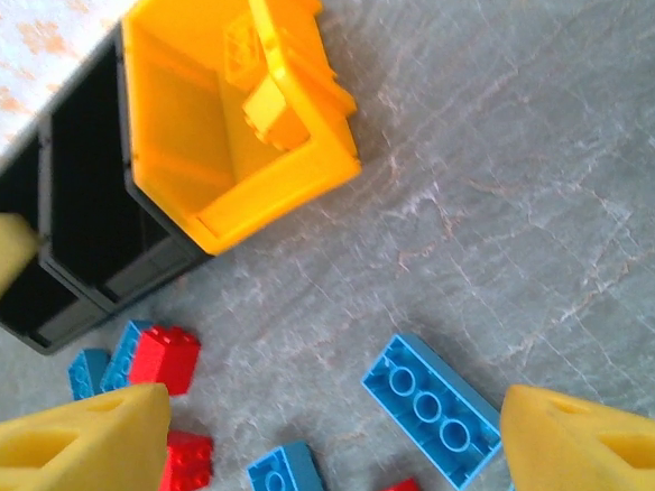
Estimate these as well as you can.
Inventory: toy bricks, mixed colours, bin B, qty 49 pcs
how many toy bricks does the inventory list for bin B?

It lists 49 pcs.

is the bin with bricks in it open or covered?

open, no lid

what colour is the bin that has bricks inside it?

It's yellow-orange.

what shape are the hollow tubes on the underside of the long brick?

round, like rings

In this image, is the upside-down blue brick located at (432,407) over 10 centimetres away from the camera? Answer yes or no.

yes

